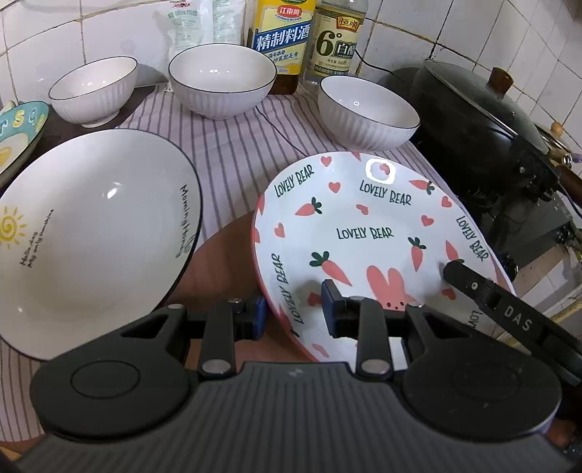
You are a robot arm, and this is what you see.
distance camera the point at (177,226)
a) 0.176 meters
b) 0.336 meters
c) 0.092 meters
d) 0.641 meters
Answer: a) 0.176 meters
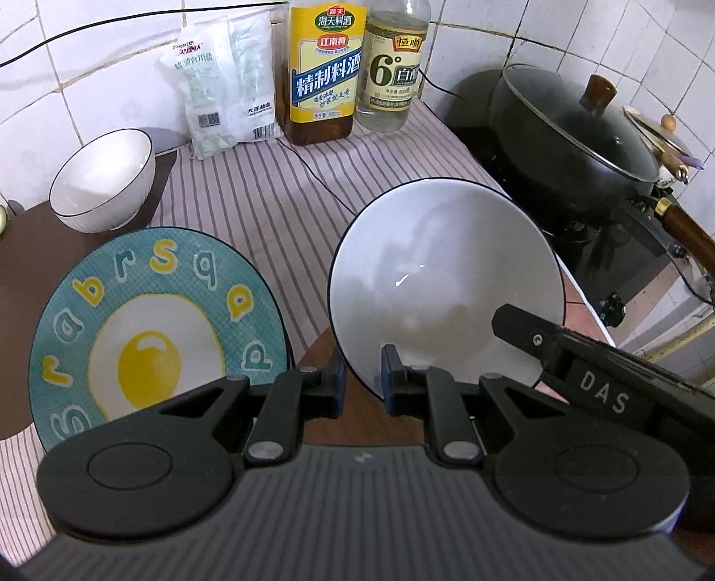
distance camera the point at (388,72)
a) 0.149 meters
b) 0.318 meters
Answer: b) 0.318 meters
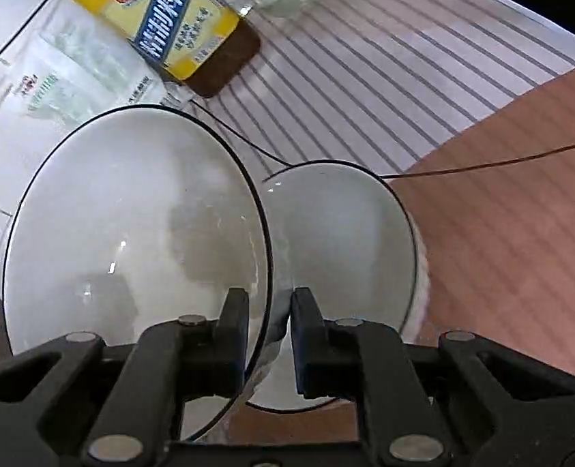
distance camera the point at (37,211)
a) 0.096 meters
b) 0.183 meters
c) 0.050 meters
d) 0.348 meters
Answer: b) 0.183 meters
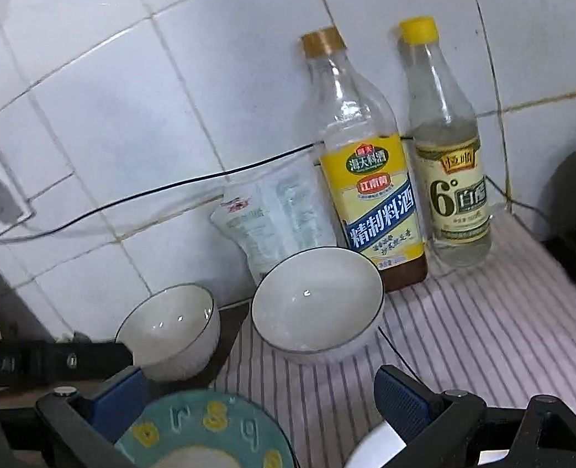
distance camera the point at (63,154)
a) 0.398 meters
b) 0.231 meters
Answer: a) 0.398 meters
